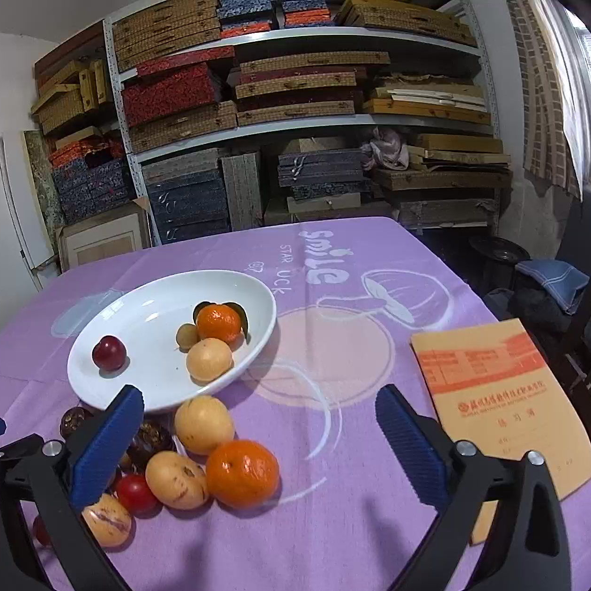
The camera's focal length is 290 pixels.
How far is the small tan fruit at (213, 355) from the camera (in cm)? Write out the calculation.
Actual span ≈ 4.5 cm
Edge pixels: (188, 372), (229, 346)
Span in the image = sqrt((229 - 188)^2 + (372 - 346)^2) = 49 px
Distance from the camera = focal length * actual span / span in the image = 290 * 4.5 / 49 = 26.6 cm
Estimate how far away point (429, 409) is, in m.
0.20
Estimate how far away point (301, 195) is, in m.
1.25
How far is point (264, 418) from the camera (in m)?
0.23
